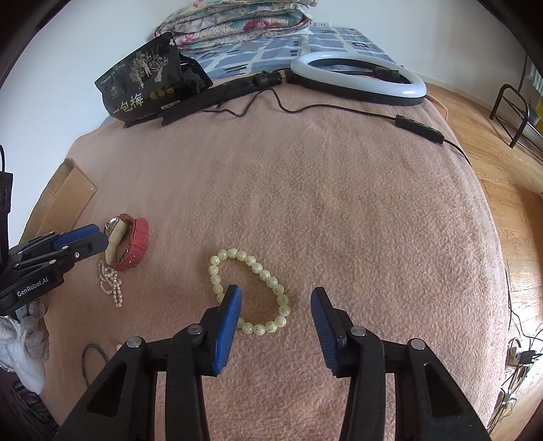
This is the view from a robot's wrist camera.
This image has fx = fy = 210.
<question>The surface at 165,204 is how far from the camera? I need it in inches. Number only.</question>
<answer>7.7</answer>
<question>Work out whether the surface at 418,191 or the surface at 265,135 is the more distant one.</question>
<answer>surface at 265,135</answer>
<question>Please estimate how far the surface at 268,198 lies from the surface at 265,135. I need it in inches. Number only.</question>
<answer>3.6</answer>
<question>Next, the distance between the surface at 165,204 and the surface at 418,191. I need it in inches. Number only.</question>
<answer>9.8</answer>
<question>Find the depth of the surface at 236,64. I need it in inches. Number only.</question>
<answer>16.8</answer>
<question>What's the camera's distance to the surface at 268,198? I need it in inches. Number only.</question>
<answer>6.9</answer>
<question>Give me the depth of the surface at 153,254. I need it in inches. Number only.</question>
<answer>6.7</answer>
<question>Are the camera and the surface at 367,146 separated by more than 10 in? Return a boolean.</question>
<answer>false</answer>
